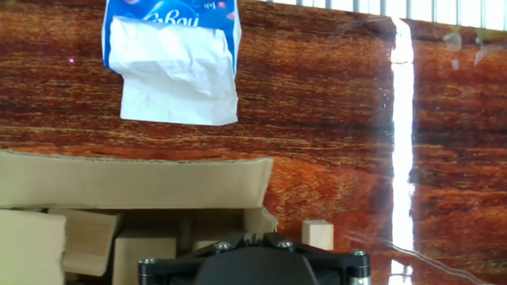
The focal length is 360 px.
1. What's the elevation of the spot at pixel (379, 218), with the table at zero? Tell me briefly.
Its height is 0.0 centimeters.
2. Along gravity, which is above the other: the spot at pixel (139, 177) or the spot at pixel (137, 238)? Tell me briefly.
It's the spot at pixel (139, 177).
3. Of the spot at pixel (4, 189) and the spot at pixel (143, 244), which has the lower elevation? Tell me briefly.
It's the spot at pixel (143, 244).
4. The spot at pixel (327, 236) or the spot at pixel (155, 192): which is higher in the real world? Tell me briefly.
It's the spot at pixel (155, 192).
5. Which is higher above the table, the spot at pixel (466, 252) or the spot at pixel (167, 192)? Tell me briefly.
The spot at pixel (167, 192) is higher.
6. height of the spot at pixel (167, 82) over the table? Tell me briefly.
Its height is 2.7 centimeters.
